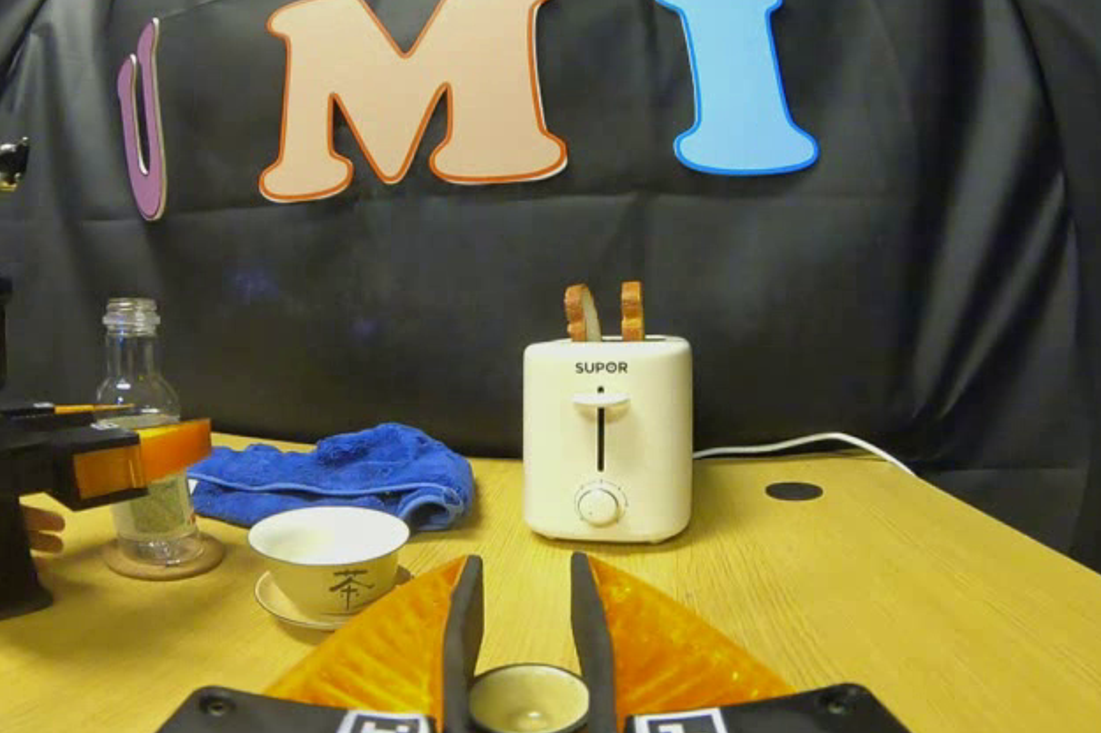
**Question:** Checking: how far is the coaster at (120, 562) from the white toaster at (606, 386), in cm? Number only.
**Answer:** 39.0

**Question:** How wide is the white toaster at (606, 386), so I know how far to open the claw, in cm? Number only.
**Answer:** 12.6

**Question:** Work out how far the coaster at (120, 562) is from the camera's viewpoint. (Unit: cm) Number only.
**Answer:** 28.4

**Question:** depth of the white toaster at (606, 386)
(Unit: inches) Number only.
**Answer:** 15.1

